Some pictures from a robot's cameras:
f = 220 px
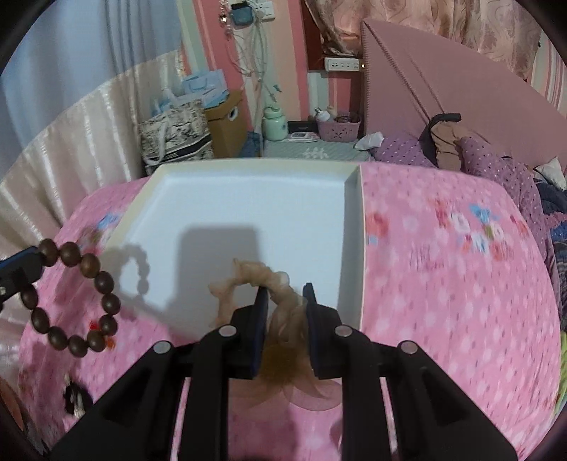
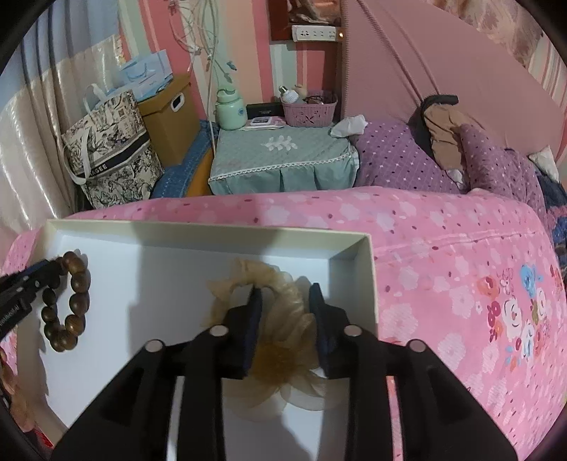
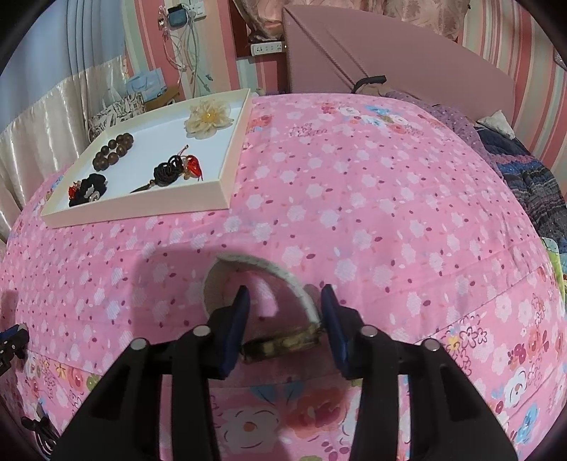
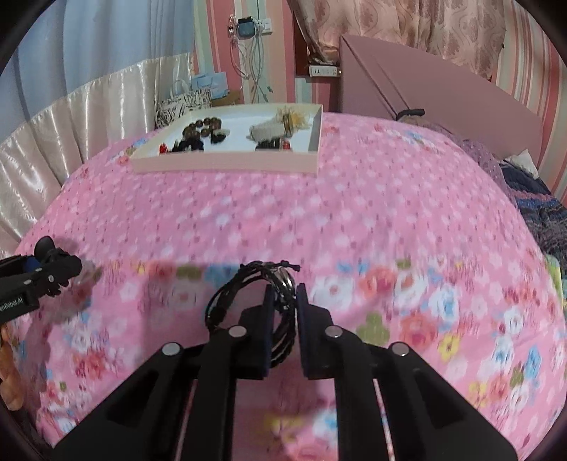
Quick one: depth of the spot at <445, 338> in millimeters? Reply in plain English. The camera is separated from the spot at <445, 338> by 125 mm.
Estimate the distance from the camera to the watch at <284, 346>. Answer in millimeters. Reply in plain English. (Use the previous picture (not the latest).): The watch at <284, 346> appears at a camera distance of 99 mm.
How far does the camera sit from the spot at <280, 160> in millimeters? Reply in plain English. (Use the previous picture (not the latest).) The spot at <280, 160> sits 216 mm from the camera.
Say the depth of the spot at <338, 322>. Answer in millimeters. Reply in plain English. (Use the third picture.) The distance from the camera to the spot at <338, 322> is 81 mm.
